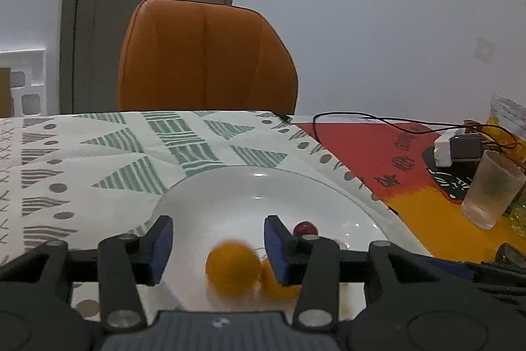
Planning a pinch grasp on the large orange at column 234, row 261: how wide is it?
1.5 in

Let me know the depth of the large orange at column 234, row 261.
8.4 in

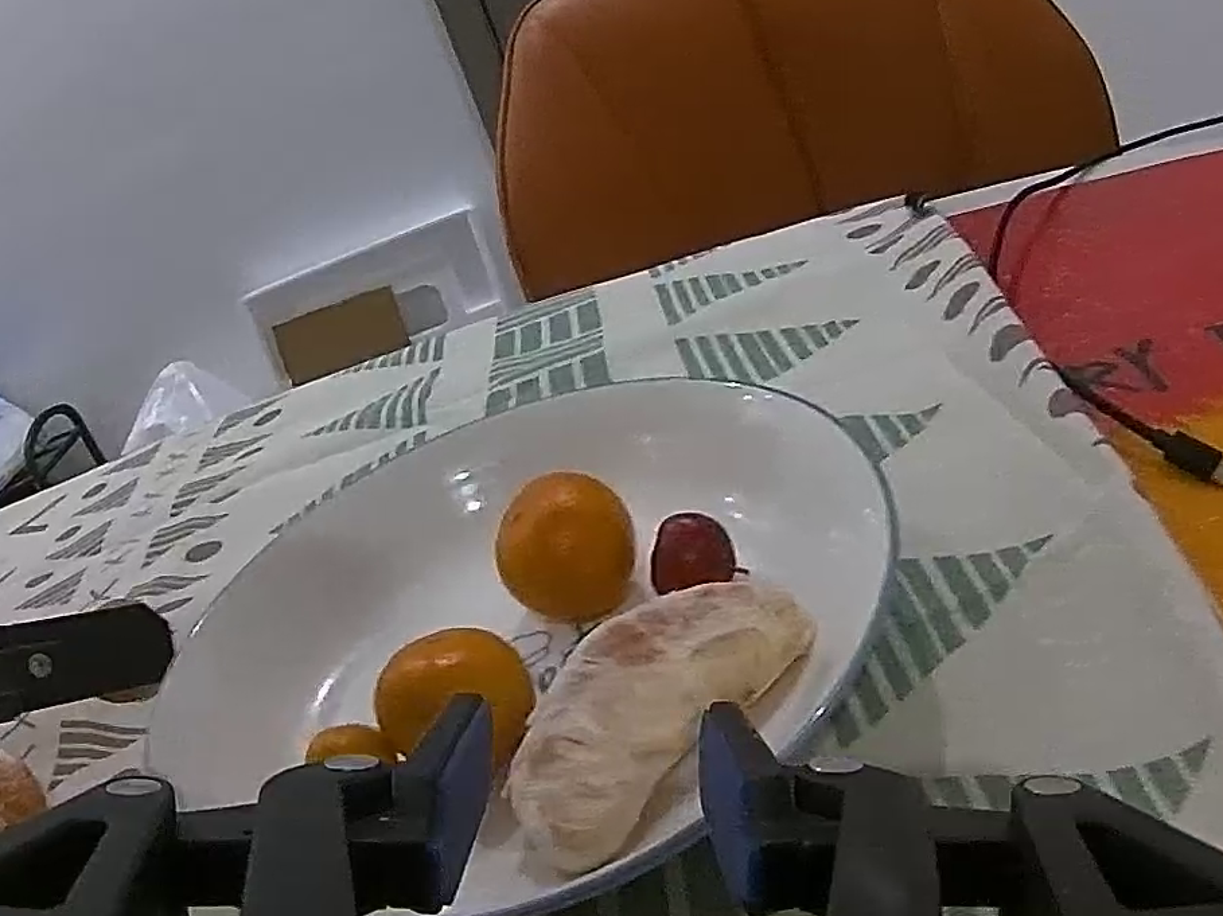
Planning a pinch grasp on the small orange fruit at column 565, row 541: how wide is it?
1.5 in

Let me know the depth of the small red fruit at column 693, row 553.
10.5 in

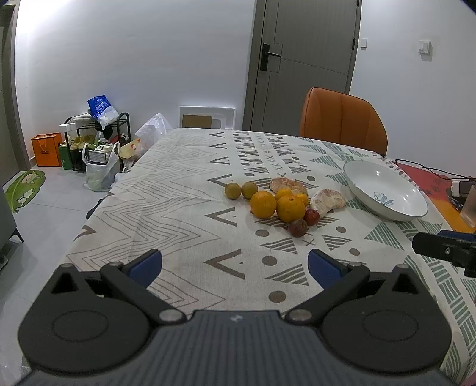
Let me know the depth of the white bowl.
16.3 in

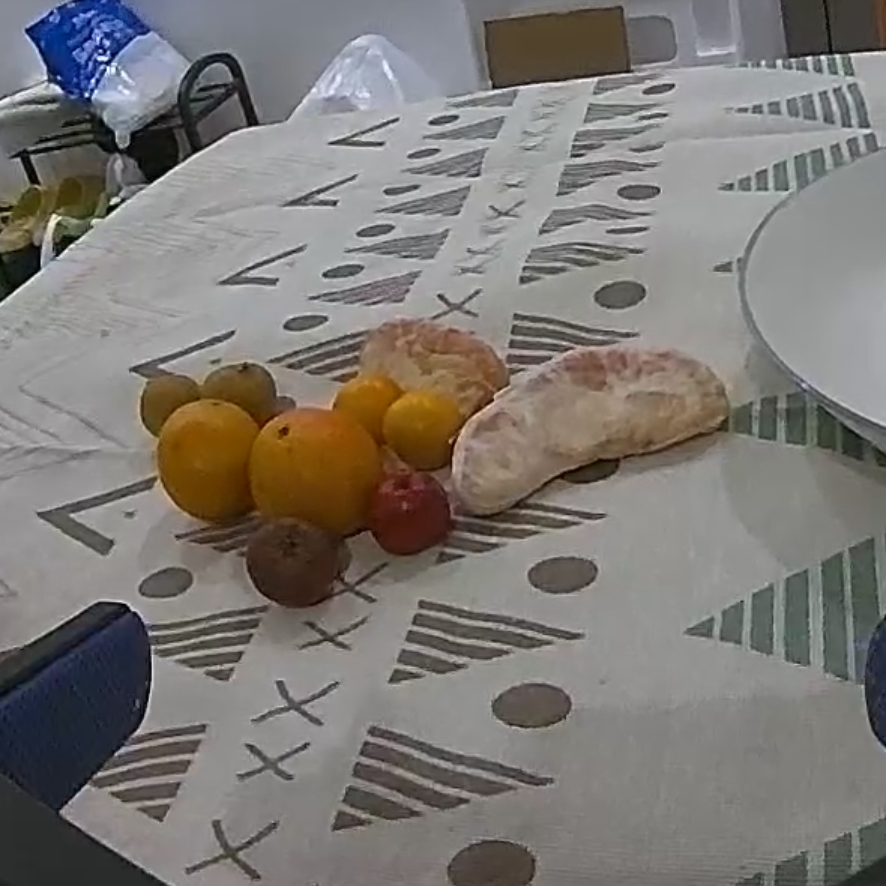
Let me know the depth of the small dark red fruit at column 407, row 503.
12.6 in

